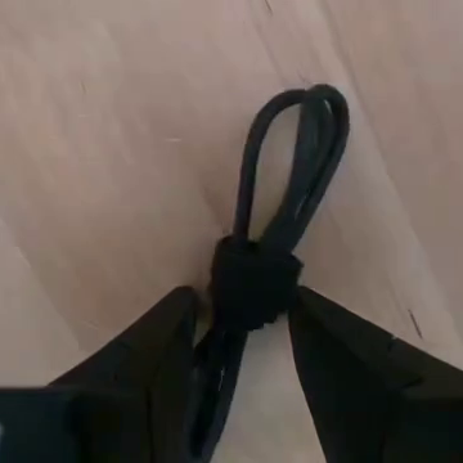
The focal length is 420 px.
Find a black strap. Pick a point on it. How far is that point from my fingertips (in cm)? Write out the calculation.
Where the fingertips would meet: pixel (244, 307), depth ≈ 11.0 cm
Black strap: pixel (257, 268), depth ≈ 10.0 cm
Ahead = object depth - fingertip depth = 10.0 - 11.0 = -1.0 cm
Right of the fingertips ≈ 0.2 cm
Down from the fingertips ≈ -1.1 cm
Straight-line distance = √(ahead² + right² + down²) = √((-1.0)² + 0.2² + (-1.1)²) = 1.5 cm
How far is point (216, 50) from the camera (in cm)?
9.9
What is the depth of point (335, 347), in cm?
7.8
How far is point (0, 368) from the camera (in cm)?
10.6
